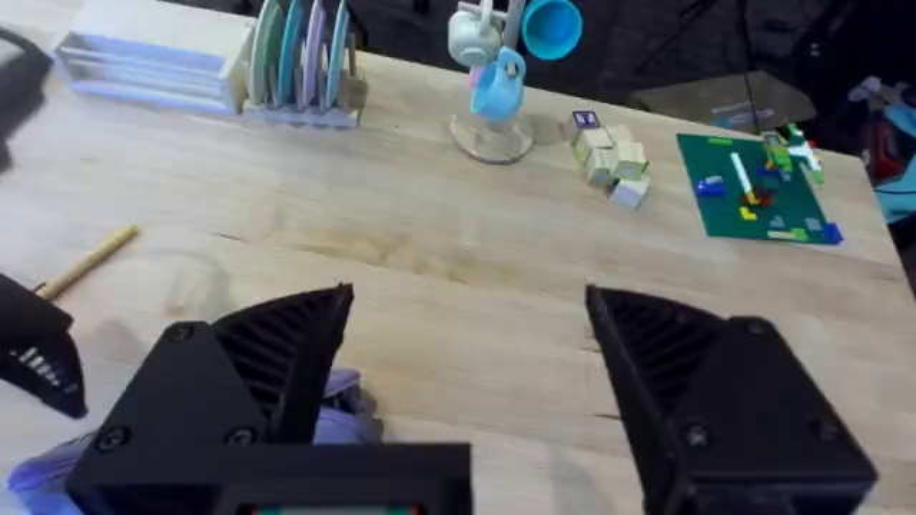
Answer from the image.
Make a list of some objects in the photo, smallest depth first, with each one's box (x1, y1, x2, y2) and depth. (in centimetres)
- wooden stick: [36, 225, 139, 300]; 48.0 cm
- white mug: [448, 0, 501, 67]; 50.9 cm
- blue mug: [471, 46, 527, 122]; 51.4 cm
- blue mug: [521, 0, 583, 60]; 51.7 cm
- colorful lego brick: [611, 140, 648, 180]; 56.0 cm
- wooden block: [53, 0, 255, 114]; 56.4 cm
- colorful lego brick: [611, 175, 650, 209]; 58.3 cm
- wooden block: [585, 149, 617, 192]; 59.0 cm
- colorful lego brick: [572, 129, 614, 166]; 61.0 cm
- wooden block: [605, 124, 634, 144]; 61.3 cm
- colorful lego brick: [824, 223, 843, 245]; 61.6 cm
- colorful lego brick: [694, 176, 726, 197]; 61.7 cm
- mug tree stand: [449, 113, 534, 165]; 61.9 cm
- green lego baseplate: [677, 134, 842, 245]; 62.5 cm
- cardboard box: [628, 72, 816, 133]; 196.9 cm

